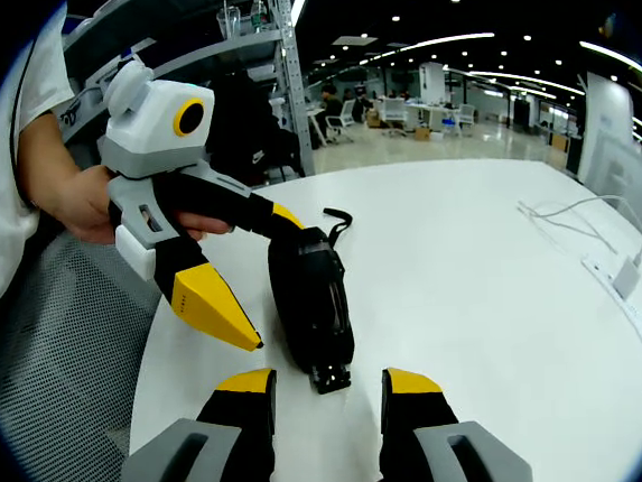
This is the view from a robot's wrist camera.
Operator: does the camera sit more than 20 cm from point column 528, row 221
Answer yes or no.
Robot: Yes.
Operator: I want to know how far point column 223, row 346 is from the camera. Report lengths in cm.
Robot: 18.2
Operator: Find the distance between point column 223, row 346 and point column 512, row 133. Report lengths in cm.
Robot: 592.5
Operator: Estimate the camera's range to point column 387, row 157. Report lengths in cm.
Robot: 266.8
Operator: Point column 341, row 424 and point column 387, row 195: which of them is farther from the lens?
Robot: point column 387, row 195
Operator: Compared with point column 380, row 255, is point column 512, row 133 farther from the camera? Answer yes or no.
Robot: Yes.
